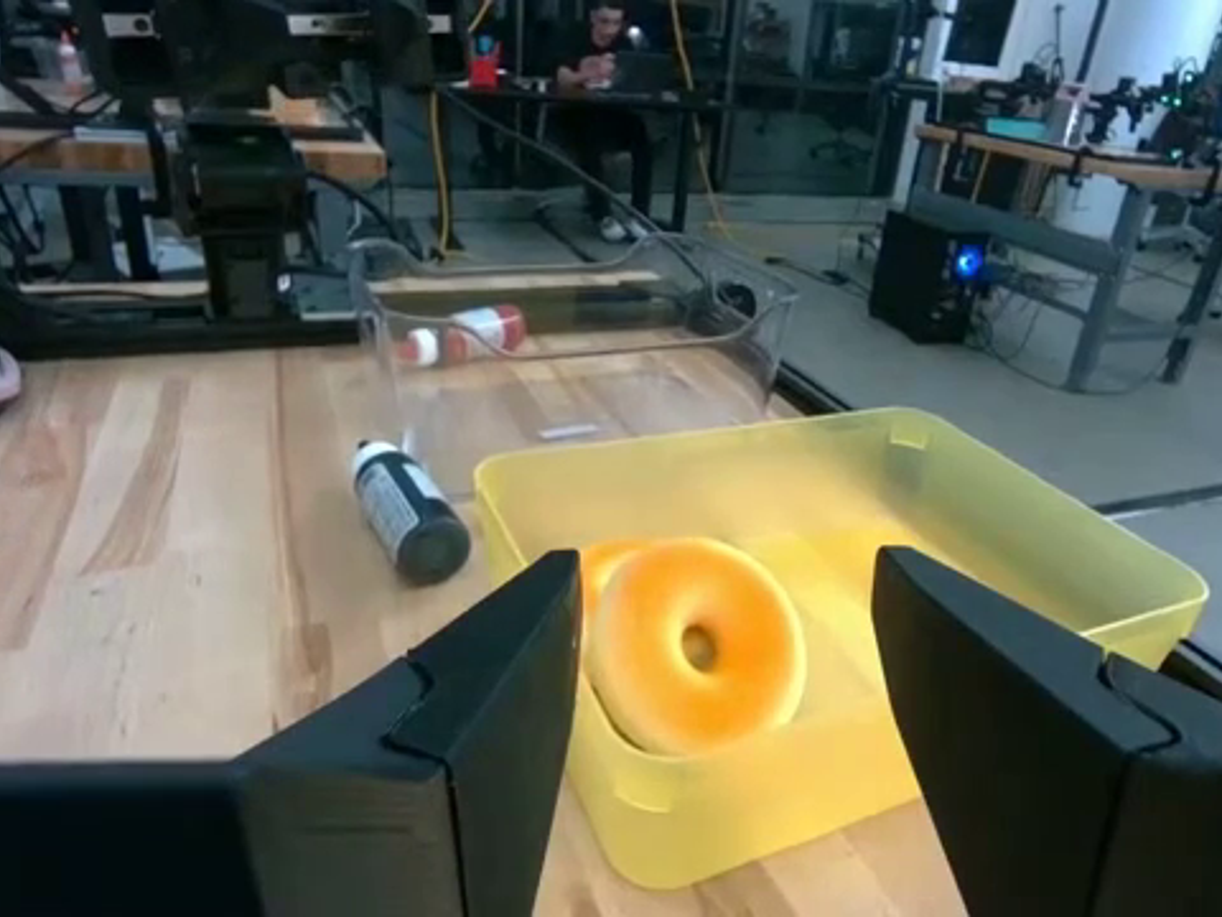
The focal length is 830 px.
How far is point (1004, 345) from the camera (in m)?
3.448
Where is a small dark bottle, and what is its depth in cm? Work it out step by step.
Location: (408, 513)
Edges: (376, 530), (436, 488)
Size in pixels = sqrt((436 - 376)^2 + (530 - 488)^2) = 73 px
True size ≈ 3.4 cm
Depth = focal length * true size / size in pixels = 830 * 3.4 / 73 = 38.7 cm
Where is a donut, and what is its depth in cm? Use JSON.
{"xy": [691, 653], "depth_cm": 30.1}
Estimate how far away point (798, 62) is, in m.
4.641
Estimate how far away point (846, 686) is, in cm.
35.0
